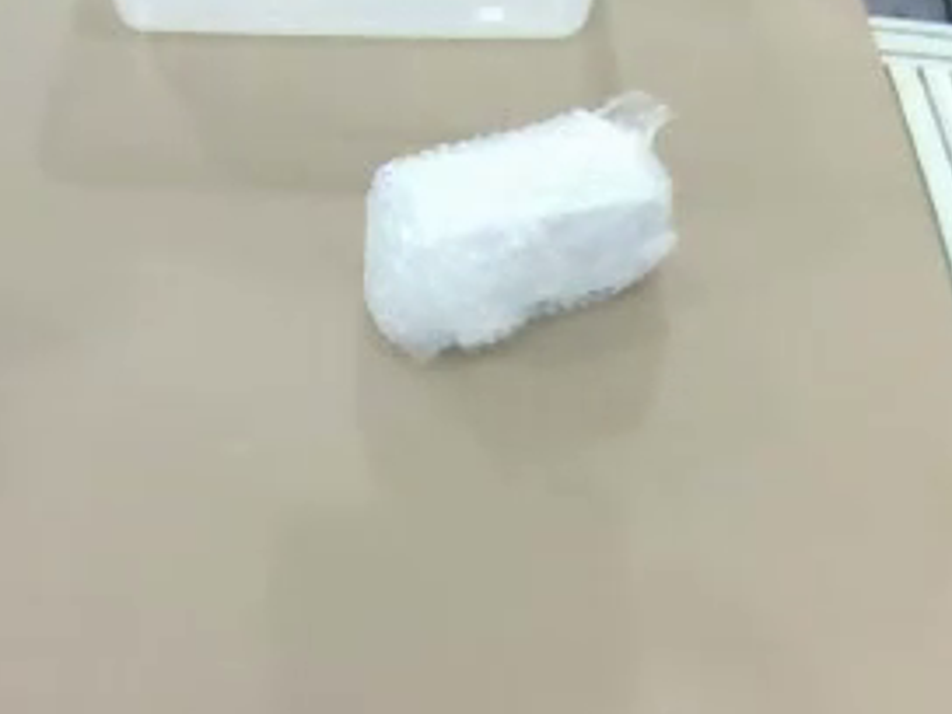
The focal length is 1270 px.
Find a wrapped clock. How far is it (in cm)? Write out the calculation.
Pixel: (519, 232)
Opposite edges: (364, 273), (671, 188)
Apparent span = √((671 - 364)² + (273 - 188)²) = 319 px
Physical span ≈ 15.4 cm
Distance from the camera = focal length · physical span / apparent span = 1270 · 15.4 / 319 = 61.3 cm
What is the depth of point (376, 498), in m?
0.588
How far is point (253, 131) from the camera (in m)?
0.716
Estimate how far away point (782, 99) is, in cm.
71.7
